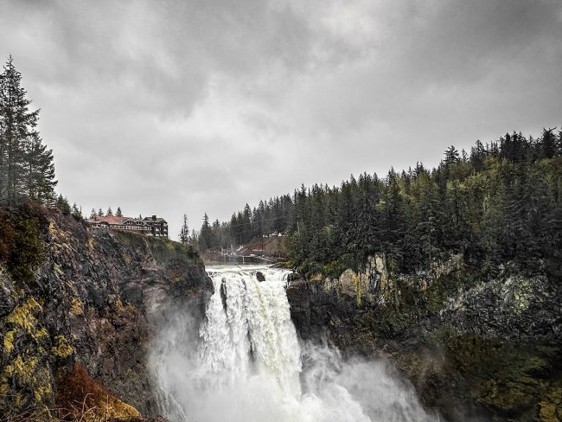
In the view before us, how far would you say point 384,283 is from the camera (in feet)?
123

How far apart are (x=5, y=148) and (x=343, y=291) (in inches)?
1380

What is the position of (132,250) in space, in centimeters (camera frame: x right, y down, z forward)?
(-1401, 382, 2722)

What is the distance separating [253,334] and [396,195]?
27032 mm

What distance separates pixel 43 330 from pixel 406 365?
3361 centimetres

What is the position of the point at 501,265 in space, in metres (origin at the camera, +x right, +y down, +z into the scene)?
(21.50, 5.94, 35.42)

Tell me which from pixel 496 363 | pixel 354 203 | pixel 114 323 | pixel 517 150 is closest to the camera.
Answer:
pixel 114 323

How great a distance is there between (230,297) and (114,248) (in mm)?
13161

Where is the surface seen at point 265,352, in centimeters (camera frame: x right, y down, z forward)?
(-192, 1465, 3115)

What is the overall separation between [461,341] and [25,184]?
41.6 m

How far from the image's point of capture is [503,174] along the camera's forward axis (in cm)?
5897

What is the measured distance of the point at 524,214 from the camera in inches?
1481

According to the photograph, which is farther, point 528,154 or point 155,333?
point 528,154

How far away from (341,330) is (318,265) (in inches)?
333

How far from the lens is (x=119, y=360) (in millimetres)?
21015

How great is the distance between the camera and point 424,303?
1409 inches

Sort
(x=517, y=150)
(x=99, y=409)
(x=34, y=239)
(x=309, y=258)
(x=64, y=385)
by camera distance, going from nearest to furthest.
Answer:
1. (x=99, y=409)
2. (x=64, y=385)
3. (x=34, y=239)
4. (x=309, y=258)
5. (x=517, y=150)

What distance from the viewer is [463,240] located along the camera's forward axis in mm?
37384

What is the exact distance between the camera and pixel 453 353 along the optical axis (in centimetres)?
3279

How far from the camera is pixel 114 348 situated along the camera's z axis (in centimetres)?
2095

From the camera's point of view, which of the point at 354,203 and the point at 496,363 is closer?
the point at 496,363

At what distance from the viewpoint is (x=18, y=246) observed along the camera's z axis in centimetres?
1142

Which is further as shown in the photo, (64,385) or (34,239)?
(34,239)
